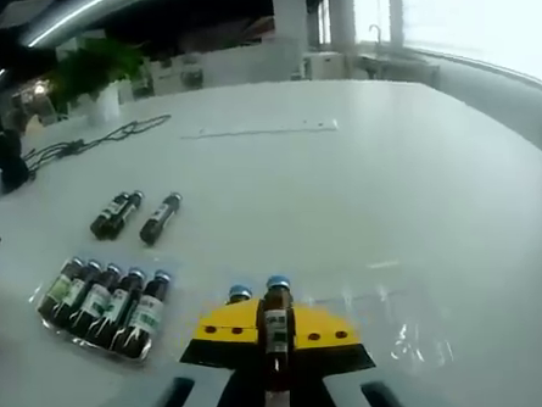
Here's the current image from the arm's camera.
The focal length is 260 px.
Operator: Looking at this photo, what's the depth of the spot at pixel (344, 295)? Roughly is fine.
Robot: 0.16 meters
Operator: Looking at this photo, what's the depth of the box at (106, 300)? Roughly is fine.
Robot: 0.15 meters
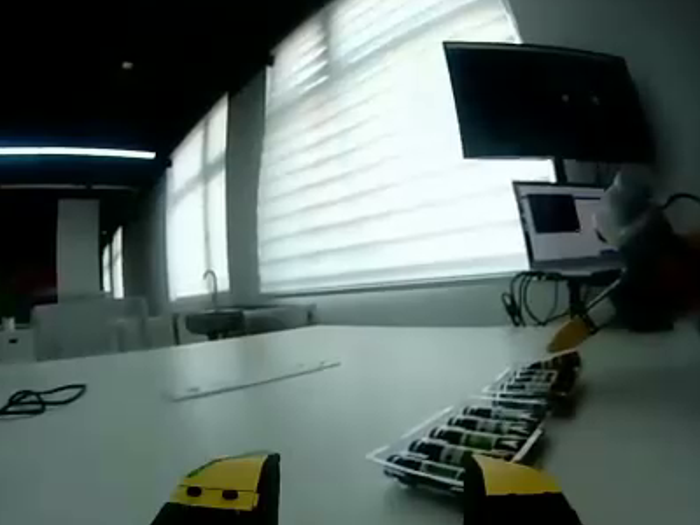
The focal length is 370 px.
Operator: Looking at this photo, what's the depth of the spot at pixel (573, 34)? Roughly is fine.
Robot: 0.89 meters
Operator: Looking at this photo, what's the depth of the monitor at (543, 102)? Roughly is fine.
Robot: 0.81 meters
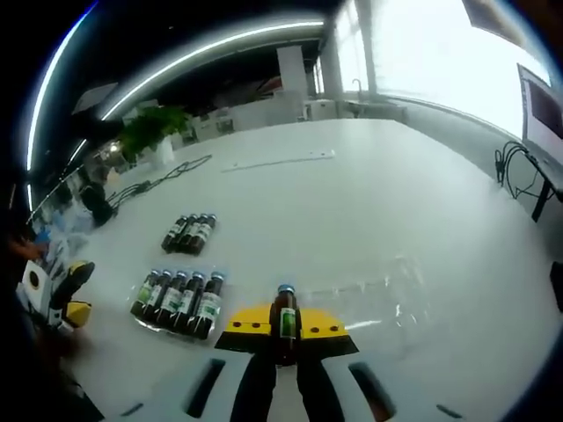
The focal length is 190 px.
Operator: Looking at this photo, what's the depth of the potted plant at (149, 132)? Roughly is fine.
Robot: 0.57 meters
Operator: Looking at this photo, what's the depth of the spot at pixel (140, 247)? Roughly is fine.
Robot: 0.25 meters
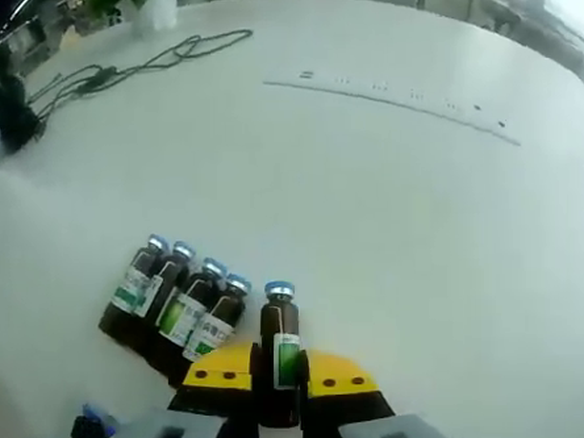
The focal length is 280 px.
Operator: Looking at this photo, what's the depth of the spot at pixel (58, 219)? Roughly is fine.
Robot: 0.19 meters
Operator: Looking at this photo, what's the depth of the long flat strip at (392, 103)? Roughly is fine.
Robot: 0.25 meters
